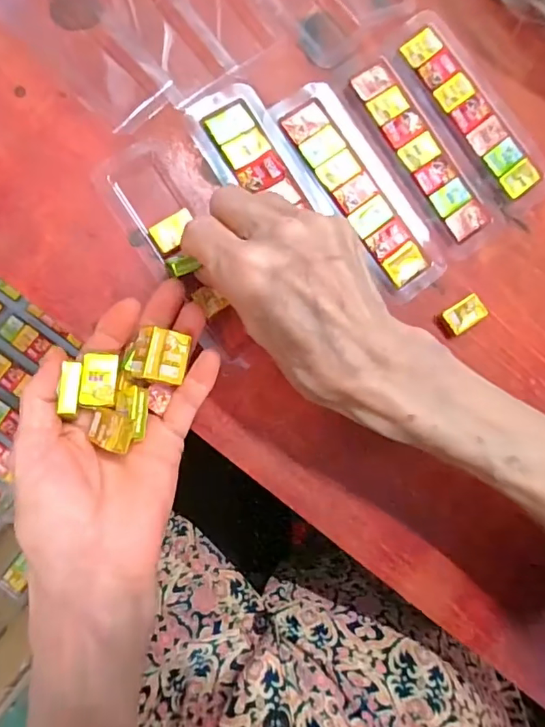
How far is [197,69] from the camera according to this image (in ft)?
0.942

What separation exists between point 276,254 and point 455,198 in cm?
16.8

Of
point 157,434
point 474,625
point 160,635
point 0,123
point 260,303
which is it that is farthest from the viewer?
point 160,635

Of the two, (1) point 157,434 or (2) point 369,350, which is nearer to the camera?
(2) point 369,350

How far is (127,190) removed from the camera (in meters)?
0.276

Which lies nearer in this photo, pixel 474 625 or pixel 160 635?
pixel 474 625

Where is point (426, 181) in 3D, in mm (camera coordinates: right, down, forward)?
(94, -111, 306)

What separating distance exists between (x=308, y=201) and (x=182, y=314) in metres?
0.102

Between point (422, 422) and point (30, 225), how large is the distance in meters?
0.229

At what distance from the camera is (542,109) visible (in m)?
0.330

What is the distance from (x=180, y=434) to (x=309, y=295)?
0.318 ft

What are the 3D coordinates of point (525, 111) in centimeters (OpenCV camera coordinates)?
(16.4, -16.3, 32.6)

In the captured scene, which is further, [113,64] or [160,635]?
[160,635]

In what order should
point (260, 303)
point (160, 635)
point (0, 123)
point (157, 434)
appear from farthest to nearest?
point (160, 635) > point (0, 123) > point (157, 434) > point (260, 303)

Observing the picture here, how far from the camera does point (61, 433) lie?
233 millimetres

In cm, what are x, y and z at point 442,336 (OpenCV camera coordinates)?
(10.5, -1.7, 31.2)

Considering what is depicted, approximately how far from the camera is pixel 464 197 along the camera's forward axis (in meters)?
0.310

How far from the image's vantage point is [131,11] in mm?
285

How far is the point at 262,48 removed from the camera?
294mm

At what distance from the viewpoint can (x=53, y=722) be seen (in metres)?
0.221

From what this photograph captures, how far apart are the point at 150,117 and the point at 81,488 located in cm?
20.6

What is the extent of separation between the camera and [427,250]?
30.5 centimetres

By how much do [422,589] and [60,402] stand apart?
9.10 inches
